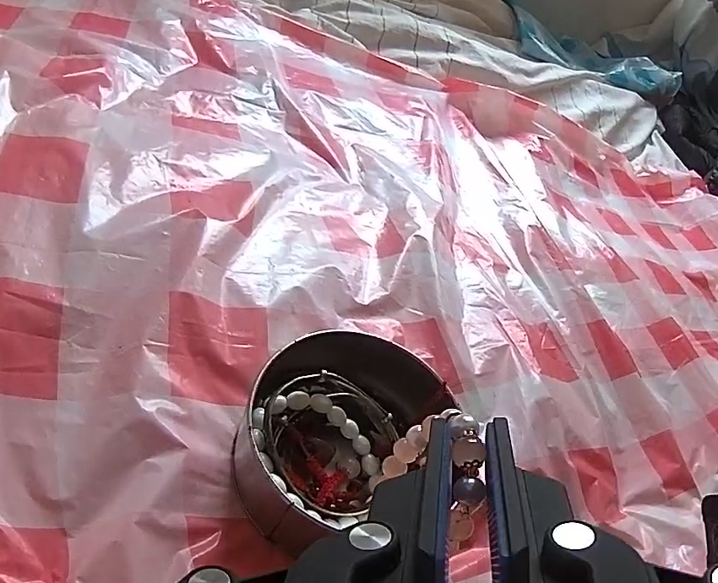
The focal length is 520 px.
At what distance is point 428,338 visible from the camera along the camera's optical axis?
32.5cm

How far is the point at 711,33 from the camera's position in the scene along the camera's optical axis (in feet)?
3.424

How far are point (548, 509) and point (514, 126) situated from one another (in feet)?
2.150

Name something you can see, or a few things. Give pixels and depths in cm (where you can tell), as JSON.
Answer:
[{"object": "pale pink bead bracelet", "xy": [410, 451]}, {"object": "steel bowl", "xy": [274, 498], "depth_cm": 18.2}]

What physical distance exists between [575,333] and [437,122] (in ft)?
0.951

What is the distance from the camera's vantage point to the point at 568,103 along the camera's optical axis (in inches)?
32.33

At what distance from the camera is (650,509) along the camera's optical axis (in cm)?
30.7

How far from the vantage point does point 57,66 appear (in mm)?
315

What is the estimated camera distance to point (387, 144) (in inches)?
18.80

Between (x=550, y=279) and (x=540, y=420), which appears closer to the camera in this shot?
(x=540, y=420)

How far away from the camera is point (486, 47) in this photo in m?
0.766

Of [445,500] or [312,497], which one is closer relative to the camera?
[445,500]

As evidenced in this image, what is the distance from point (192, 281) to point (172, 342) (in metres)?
0.039

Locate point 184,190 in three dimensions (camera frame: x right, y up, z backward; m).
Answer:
(-0.110, 0.062, -0.308)

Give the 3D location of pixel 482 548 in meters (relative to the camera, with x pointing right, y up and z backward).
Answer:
(0.057, -0.127, -0.230)

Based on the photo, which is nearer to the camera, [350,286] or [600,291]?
[350,286]

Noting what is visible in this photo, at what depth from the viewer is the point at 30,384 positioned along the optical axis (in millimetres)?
192

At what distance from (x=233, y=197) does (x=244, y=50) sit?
237mm
